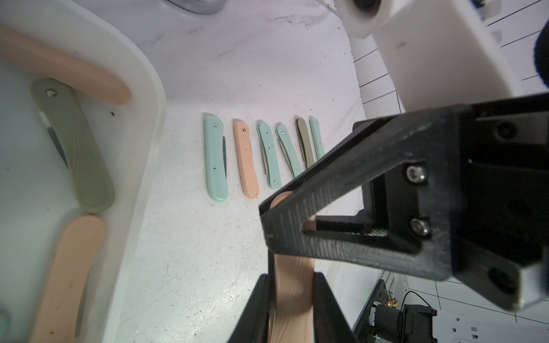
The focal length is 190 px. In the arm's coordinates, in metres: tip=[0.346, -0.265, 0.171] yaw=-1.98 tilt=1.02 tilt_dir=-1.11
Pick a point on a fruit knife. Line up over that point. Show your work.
Fruit knife: pixel (292, 299)
Spot straight below the gripper: (284, 281)
Offset right in the image ≈ -0.005 m, ignoring height (the point only appears right of the landing spot because of the viewpoint)
Offset up in the image ≈ -0.004 m
Image right, in the arm's axes = (cos(yaw), sin(yaw)) = (cos(-1.98), sin(-1.98)) = (-0.398, -0.917)
Image up, in the arm's axes = (-sin(yaw), cos(yaw)) = (0.917, -0.398)
Move = offset right * image right + offset up * image up = -0.005 * (-0.398, -0.917) + (-0.004) * (0.917, -0.398) = (-0.002, 0.006) m
Goal = tip + move = (0.346, -0.265) + (-0.002, 0.006) = (0.344, -0.259) m
Distance to move = sqrt((-0.002)^2 + 0.006^2) = 0.006 m
Lined up before moving (within 0.02 m)? 0.006 < 0.02, so yes
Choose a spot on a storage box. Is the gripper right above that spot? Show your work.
Storage box: pixel (155, 119)
Spot straight below the gripper: (284, 281)
Offset right in the image ≈ -0.047 m
Offset up in the image ≈ 0.096 m
Image right, in the arm's axes = (cos(yaw), sin(yaw)) = (cos(-1.98), sin(-1.98)) = (-0.398, -0.917)
Image up, in the arm's axes = (-sin(yaw), cos(yaw)) = (0.917, -0.398)
Move = offset right * image right + offset up * image up = -0.047 * (-0.398, -0.917) + 0.096 * (0.917, -0.398) = (0.107, 0.005) m
Goal = tip + move = (0.346, -0.265) + (0.107, 0.005) = (0.453, -0.260) m
Distance to move = sqrt(0.107^2 + 0.005^2) = 0.107 m
Lined up (within 0.02 m)? 0.107 >= 0.02, so no
